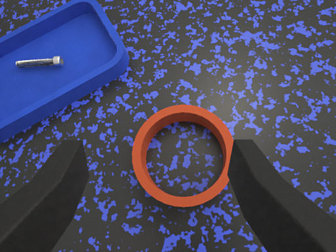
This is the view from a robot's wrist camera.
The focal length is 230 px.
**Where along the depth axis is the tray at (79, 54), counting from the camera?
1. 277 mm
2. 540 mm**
1

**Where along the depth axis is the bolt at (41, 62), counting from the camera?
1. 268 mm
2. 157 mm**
1

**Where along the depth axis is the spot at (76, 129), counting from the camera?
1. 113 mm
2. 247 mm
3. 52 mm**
2

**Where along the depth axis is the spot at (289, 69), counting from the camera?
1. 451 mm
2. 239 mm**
2

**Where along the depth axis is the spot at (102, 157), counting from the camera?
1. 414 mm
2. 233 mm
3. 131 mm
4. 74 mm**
2

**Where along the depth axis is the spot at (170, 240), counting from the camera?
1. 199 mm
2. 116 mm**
1

